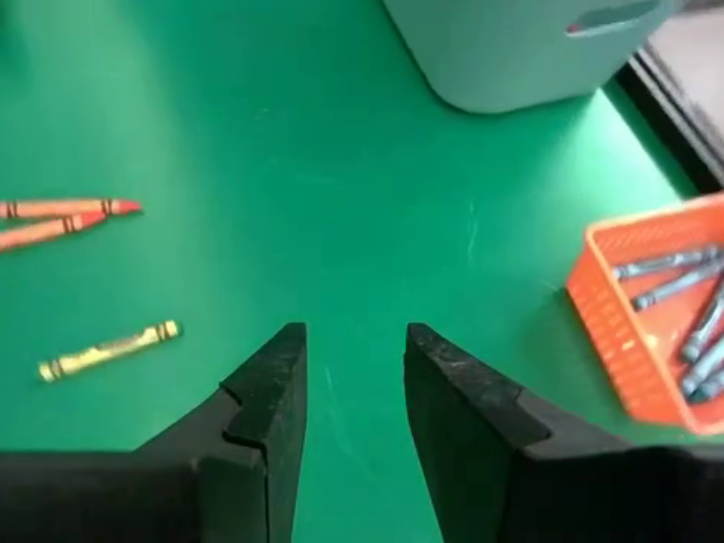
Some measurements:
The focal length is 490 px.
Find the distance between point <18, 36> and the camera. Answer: 36.7 cm, roughly.
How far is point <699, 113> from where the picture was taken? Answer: Point <699, 113> sits about 38.5 cm away.
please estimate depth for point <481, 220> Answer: Maybe 33.9 cm.
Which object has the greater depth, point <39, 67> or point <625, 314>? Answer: It would be point <39, 67>.
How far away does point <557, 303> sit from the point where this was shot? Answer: It's 31.8 cm away.
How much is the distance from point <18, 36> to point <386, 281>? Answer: About 35.5 cm.
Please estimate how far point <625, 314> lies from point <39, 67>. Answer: Best guess: 43.4 cm.
